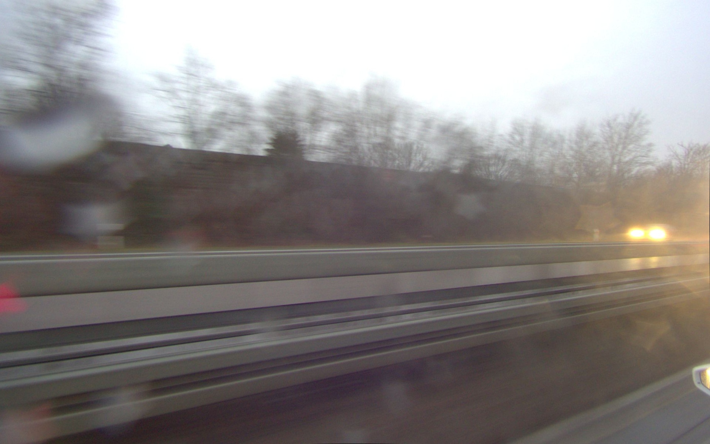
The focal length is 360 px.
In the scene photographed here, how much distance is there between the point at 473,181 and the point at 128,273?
30.5 m

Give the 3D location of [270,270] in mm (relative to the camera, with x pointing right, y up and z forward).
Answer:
(-590, -298, 2479)

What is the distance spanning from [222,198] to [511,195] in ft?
93.6

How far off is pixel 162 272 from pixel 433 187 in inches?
1078

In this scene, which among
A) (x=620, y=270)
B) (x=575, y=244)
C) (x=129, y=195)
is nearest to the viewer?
(x=575, y=244)

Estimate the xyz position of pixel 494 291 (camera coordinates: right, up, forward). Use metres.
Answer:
(1.71, -0.80, 4.55)

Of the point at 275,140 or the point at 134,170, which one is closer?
the point at 275,140

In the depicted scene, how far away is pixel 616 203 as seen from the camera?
42763mm

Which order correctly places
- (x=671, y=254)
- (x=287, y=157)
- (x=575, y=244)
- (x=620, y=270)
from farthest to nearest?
(x=287, y=157), (x=671, y=254), (x=620, y=270), (x=575, y=244)

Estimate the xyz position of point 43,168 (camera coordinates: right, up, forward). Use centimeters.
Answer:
(-1454, 249, 1685)

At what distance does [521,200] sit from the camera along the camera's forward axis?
36508 millimetres

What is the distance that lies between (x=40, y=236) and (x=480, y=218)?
97.5 feet

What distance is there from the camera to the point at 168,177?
707 inches

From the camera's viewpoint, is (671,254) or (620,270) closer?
(620,270)

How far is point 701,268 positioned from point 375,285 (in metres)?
7.83

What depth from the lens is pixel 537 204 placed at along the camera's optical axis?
101 feet

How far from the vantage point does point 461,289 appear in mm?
4165

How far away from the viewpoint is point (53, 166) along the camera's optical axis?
1782 centimetres

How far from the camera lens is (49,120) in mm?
17577

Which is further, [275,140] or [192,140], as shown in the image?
[192,140]

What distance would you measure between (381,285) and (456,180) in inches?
1056

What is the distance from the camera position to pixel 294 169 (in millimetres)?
23976

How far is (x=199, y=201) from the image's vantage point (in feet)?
68.6
